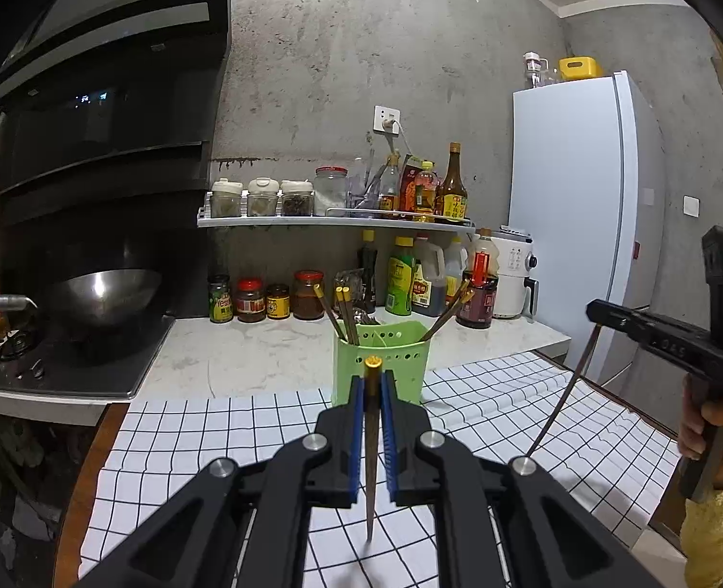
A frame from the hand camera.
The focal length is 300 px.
<question>Need depth of point [486, 214] from the camera. Report lengths in centimetres. Return JSON.</question>
<answer>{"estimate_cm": 104.2}</answer>
<question>Point [318, 354] or point [313, 131], farther from camera? Return JSON.</question>
<answer>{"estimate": "point [313, 131]"}</answer>
<question>What distance is there between point [505, 340] and point [595, 220] in centimetres? Return JSON.</question>
<answer>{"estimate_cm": 49.9}</answer>
<question>What's the distance from my viewpoint to point [473, 73] in centimetres? Return JSON.</question>
<answer>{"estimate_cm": 85.3}</answer>
<question>Guess how far point [233, 203] is from the lens. Report lengths in centimetres. Return JSON.</question>
<answer>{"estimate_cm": 66.1}</answer>
<question>How far away does point [505, 340] sit from the point where this was shot in centimetres? Return JSON.</question>
<answer>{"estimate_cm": 75.8}</answer>
<question>At what distance from the camera does point [595, 220] appear in centimetres? Return JSON.</question>
<answer>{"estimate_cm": 69.9}</answer>
